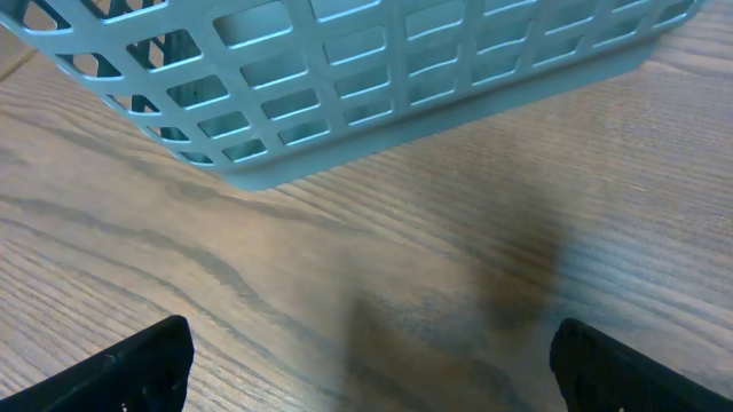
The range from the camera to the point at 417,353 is 0.183 m.
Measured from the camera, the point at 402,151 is 0.245 m away.
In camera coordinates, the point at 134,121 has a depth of 0.164 m.
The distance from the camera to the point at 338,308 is 0.200 m.
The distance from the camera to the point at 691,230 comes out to 0.191 m.
